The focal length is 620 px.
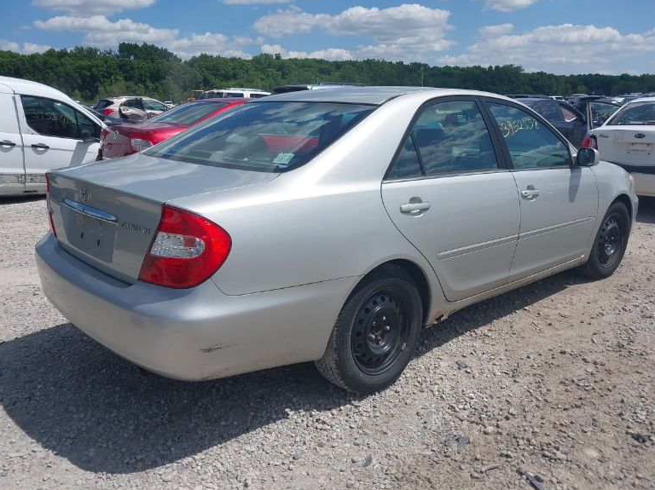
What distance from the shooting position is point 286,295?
284 cm

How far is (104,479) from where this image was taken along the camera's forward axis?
2.68 meters

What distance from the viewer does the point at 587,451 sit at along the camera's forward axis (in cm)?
294

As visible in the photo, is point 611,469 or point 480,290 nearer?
point 611,469

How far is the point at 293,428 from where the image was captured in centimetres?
312

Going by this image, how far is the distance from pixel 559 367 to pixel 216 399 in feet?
6.91

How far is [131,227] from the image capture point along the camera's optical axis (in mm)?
2802

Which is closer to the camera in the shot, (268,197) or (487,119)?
(268,197)

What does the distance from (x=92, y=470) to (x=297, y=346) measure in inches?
42.1

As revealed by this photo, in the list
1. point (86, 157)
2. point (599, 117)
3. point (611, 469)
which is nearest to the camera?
point (611, 469)

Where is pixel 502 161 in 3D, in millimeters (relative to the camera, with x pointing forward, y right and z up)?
(4111, 1168, 557)

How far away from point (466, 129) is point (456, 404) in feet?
5.76

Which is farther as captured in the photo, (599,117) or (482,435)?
(599,117)

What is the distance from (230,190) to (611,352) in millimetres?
2777

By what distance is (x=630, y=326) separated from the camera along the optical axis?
4453 mm

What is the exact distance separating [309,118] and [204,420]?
178 cm

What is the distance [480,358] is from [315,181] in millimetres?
1721

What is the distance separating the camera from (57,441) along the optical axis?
294 cm

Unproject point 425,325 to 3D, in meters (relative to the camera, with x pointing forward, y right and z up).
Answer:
(3.73, 0.59, -0.49)

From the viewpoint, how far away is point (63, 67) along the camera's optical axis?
238ft

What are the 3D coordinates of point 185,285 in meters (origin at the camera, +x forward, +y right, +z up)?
(2.64, -0.61, -0.17)

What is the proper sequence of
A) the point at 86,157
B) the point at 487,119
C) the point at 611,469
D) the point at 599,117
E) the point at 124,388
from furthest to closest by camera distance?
the point at 599,117 → the point at 86,157 → the point at 487,119 → the point at 124,388 → the point at 611,469

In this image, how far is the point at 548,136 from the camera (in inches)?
185
